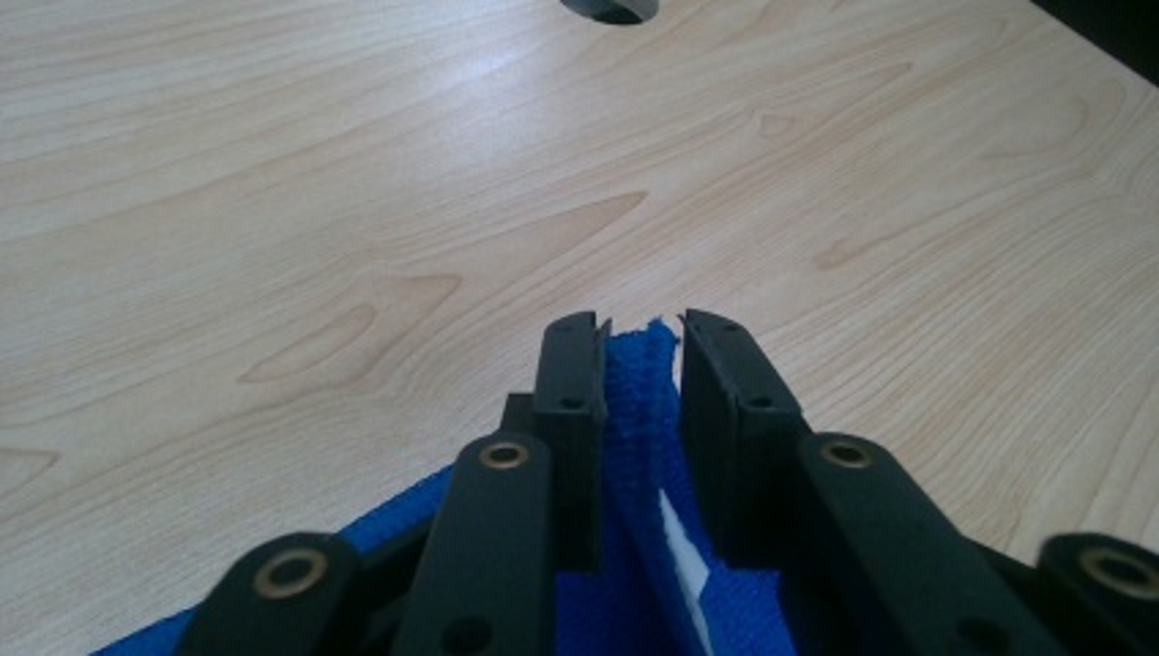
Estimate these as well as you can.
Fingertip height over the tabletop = 1.8 in.
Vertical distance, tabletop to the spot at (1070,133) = 0.0 in.
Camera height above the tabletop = 5.6 in.
